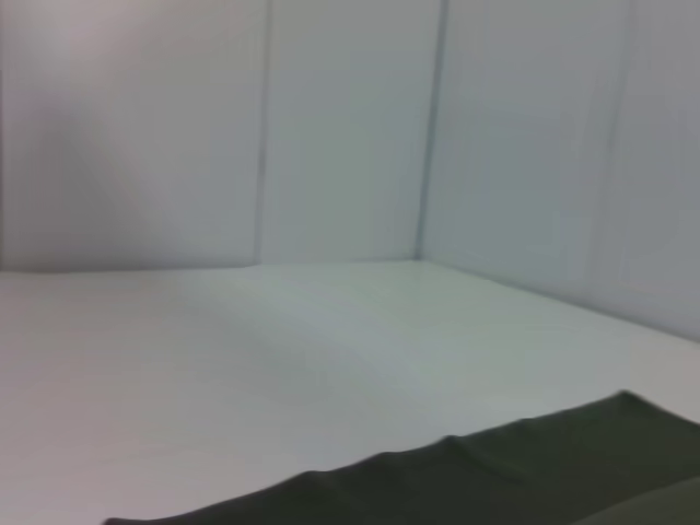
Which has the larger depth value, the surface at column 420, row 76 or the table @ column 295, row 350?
The surface at column 420, row 76 lies farther out.

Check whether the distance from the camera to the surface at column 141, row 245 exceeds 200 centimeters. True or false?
False

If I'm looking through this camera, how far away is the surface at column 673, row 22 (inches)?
Roughly 38.0 inches from the viewpoint.

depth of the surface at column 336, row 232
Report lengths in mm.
Roughly 1245 millimeters from the viewpoint.

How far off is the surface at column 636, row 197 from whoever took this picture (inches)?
About 40.3 inches.

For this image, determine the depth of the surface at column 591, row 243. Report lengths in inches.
Close to 42.9 inches.

